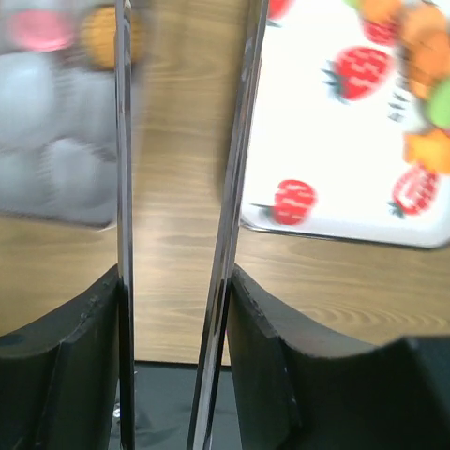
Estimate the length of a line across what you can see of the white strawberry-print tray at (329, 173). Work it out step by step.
Actual size ≈ 19.6 cm
Edge pixels: (354, 239), (376, 29)
Size in the image = sqrt((376 - 354)^2 + (239 - 29)^2) = 211 px
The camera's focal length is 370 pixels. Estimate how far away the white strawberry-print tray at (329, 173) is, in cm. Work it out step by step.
Distance = focal length * actual size / size in the image = 370 * 19.6 / 211 = 34.4 cm
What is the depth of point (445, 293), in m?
0.413
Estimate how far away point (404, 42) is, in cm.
32.5
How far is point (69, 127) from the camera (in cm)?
30.2
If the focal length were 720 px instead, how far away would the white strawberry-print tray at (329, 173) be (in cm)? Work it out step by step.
Distance = focal length * actual size / size in the image = 720 * 19.6 / 211 = 66.9 cm
